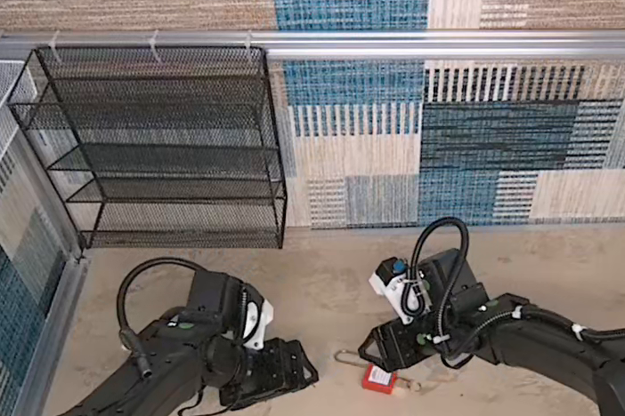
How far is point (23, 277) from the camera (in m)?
1.103
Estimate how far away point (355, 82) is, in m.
1.055
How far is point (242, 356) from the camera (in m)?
0.798
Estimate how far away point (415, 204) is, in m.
1.245
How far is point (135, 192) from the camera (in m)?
1.187
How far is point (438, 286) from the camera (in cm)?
84.7
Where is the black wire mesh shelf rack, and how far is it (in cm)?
(145, 146), 112.7 cm
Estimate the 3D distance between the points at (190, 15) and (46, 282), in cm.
53.4
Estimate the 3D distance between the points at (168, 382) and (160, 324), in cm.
9.8
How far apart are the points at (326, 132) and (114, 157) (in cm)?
36.0
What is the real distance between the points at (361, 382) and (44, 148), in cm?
65.3
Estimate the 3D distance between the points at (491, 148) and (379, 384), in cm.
45.4
